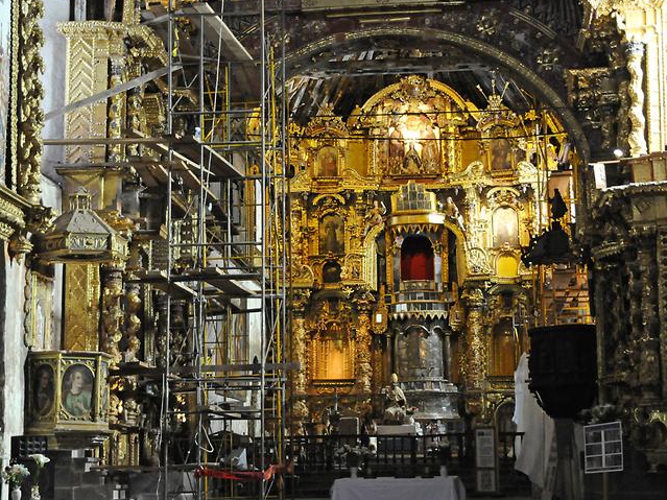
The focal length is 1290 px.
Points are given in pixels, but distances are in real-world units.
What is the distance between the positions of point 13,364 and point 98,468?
2.40 meters

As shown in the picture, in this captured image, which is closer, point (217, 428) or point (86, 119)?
point (86, 119)

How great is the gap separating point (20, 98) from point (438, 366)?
1862 cm

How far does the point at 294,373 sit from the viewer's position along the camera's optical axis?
3194 cm

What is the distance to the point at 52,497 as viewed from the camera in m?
14.8

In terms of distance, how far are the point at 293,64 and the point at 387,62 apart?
2.53m

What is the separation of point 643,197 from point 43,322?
7.71m

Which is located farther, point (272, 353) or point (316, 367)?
point (316, 367)

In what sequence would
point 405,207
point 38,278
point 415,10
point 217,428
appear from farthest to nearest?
point 405,207, point 217,428, point 415,10, point 38,278

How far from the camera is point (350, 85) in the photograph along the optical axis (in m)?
34.0

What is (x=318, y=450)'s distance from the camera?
28.0 meters

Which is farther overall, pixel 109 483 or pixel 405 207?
pixel 405 207

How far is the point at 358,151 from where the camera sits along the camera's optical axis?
112 ft

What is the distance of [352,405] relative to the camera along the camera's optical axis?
31935 mm

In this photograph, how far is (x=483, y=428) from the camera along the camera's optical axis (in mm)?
21690

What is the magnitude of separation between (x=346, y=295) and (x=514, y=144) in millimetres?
5732

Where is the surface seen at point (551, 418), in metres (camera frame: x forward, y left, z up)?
(21.34, -3.61, -2.78)

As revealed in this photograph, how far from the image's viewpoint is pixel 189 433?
836 inches

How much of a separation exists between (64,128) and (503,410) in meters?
16.8

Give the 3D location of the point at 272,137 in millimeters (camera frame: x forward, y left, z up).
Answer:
(20972, 986, 1836)

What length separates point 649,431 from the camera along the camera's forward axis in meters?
16.2

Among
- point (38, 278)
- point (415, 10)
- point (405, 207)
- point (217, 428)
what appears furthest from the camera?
point (405, 207)

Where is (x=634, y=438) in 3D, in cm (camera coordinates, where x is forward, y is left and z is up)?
(1652, -385, -242)
